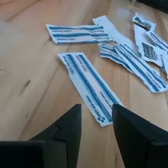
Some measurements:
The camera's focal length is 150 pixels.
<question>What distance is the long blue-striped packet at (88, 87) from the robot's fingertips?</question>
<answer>3.9 cm</answer>
